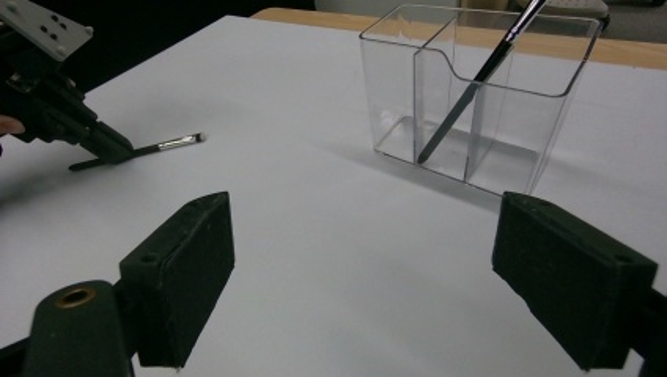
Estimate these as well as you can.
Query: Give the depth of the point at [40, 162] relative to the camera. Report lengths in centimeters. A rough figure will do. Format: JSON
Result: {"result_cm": 38}
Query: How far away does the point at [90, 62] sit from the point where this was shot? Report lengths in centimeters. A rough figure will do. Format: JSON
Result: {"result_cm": 110}
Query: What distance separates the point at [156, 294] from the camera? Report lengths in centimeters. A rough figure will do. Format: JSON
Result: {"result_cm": 6}
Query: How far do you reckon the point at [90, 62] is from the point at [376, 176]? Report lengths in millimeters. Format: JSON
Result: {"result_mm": 1234}
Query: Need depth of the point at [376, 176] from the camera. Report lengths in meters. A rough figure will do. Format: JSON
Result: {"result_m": 0.28}
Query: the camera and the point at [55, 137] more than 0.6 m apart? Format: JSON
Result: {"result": false}
